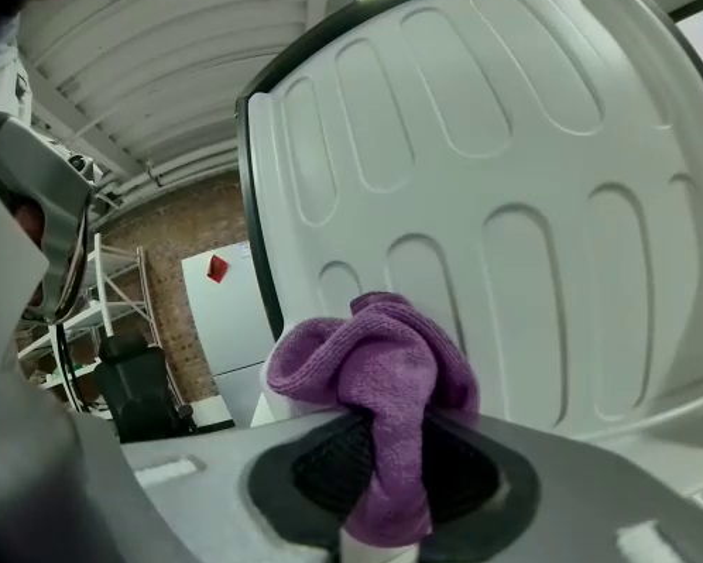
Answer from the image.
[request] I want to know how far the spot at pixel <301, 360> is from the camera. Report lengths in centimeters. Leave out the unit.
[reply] 10.8
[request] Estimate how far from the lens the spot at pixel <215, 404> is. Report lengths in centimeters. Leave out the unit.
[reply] 174.2
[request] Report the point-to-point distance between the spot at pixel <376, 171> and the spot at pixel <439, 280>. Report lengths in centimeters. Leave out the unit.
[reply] 8.1
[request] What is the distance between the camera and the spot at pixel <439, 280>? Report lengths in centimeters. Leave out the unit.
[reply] 11.6
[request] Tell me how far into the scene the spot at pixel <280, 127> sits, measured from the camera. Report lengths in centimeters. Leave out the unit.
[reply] 17.1
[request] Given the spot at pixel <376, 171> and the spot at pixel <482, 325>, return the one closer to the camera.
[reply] spot at pixel <482, 325>
